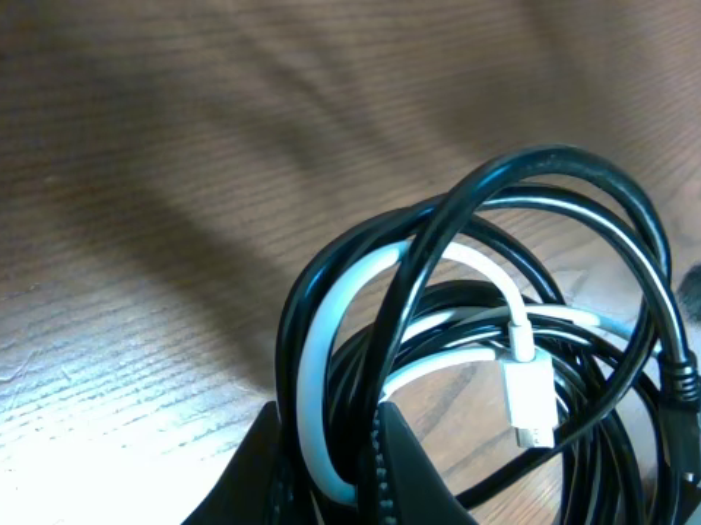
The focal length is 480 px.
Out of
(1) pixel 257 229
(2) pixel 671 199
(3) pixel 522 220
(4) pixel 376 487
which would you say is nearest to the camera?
(4) pixel 376 487

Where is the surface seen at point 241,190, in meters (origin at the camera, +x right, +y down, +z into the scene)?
(-0.041, -0.027, 0.176)

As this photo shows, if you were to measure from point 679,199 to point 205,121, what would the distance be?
0.39 m

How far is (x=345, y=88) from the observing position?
0.20 meters

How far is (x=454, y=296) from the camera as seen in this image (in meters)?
0.12

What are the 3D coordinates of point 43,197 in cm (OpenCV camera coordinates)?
(-9.3, -2.0, 13.9)

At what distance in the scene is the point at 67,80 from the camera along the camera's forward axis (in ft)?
0.46

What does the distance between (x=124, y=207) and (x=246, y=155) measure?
0.05 m

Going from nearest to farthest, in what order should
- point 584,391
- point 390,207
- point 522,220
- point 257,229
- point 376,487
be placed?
point 376,487 → point 584,391 → point 257,229 → point 390,207 → point 522,220

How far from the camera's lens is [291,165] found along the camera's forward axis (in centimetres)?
18.7

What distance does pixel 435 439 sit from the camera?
0.24m

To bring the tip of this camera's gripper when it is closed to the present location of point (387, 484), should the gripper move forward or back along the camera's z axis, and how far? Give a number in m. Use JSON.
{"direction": "back", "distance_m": 0.035}

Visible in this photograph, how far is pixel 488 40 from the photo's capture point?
0.25 m

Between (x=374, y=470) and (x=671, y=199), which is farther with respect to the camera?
(x=671, y=199)

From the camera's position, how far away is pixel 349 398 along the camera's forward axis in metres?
0.09

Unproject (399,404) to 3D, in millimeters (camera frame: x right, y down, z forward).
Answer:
(23, 68, 227)

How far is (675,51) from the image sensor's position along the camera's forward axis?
37.6cm

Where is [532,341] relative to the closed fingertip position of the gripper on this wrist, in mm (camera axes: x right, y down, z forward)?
(48, -15, 20)

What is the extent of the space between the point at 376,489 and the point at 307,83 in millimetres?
165

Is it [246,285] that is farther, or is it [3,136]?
[246,285]

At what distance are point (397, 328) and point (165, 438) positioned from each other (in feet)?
0.39

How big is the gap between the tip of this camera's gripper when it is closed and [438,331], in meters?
0.04

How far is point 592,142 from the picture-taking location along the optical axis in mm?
312

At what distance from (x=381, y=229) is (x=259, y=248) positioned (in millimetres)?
99

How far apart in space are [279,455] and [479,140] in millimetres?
220

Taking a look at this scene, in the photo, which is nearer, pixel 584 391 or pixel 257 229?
pixel 584 391

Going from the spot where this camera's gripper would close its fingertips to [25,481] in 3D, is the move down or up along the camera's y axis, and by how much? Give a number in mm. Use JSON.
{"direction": "down", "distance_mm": 33}
